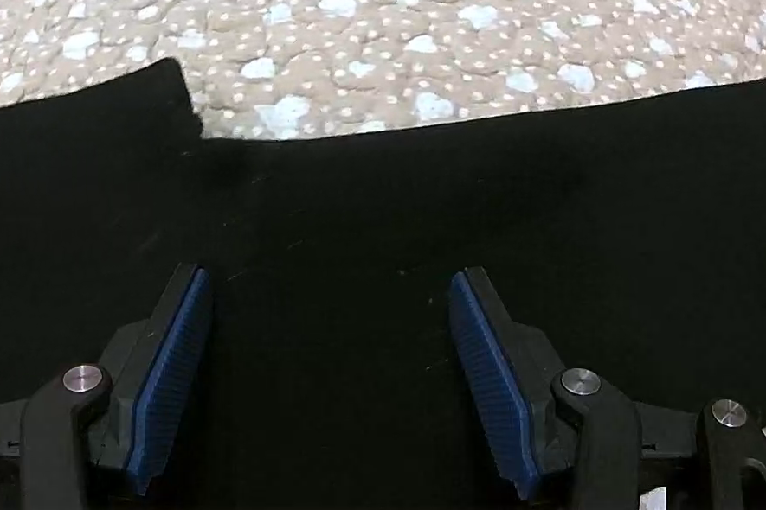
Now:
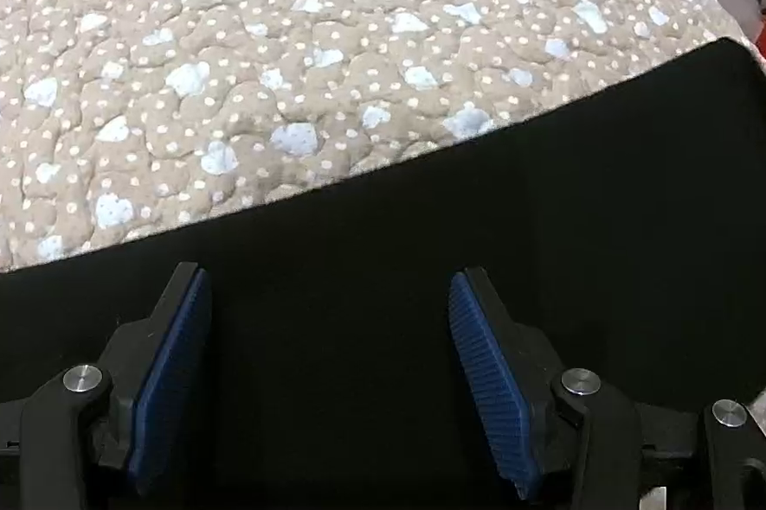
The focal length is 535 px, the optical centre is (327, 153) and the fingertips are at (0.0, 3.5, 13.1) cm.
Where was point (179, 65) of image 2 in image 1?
[469, 4]
